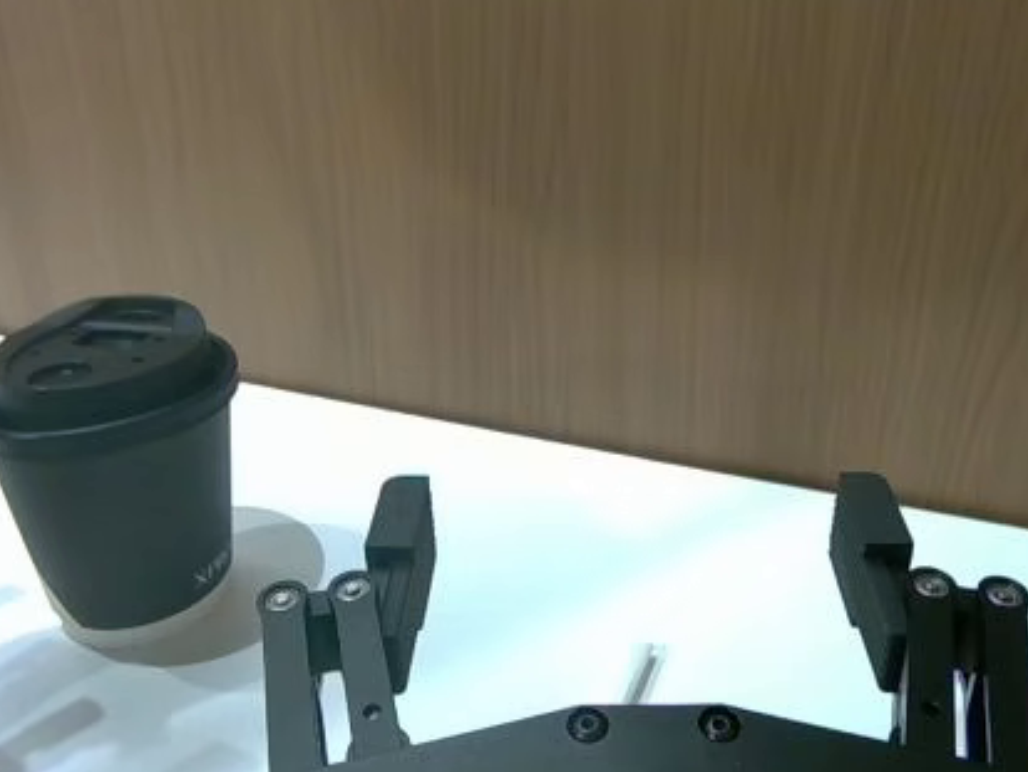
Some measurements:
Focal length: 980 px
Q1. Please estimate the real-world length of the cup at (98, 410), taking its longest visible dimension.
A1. 12.0 centimeters

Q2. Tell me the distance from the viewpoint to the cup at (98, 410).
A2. 30.6 centimeters

